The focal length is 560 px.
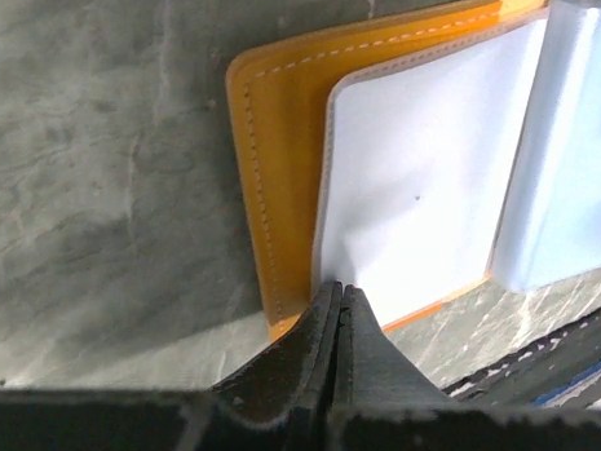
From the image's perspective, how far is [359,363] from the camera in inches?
3.55

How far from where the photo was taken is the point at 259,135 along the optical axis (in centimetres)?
11.2

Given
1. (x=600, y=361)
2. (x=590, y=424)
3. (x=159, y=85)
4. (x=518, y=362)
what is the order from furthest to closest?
(x=600, y=361) > (x=518, y=362) > (x=159, y=85) > (x=590, y=424)

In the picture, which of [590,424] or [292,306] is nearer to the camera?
[590,424]

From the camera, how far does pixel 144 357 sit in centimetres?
13.8

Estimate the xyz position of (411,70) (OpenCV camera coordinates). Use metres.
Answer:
(0.024, -0.033, 0.116)

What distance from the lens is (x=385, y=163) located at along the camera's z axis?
0.424 ft

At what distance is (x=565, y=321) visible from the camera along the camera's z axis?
25.9cm

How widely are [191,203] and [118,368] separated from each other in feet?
0.155

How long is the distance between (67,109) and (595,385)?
1.156ft

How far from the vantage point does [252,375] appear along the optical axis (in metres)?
0.088

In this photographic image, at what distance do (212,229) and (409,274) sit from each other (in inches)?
2.49

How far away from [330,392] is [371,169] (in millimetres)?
60

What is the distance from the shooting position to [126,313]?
0.419 feet

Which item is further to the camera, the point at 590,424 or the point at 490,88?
the point at 490,88

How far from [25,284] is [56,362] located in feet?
0.078

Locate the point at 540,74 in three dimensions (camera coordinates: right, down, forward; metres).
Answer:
(0.059, -0.037, 0.130)

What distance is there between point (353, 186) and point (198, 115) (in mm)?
40

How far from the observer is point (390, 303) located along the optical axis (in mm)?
166

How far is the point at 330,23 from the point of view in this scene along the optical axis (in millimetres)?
108

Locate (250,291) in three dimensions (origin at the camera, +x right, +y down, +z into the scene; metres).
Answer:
(-0.012, 0.017, 0.142)

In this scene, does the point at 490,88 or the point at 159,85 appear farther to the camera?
the point at 490,88

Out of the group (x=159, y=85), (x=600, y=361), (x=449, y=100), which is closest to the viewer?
(x=159, y=85)
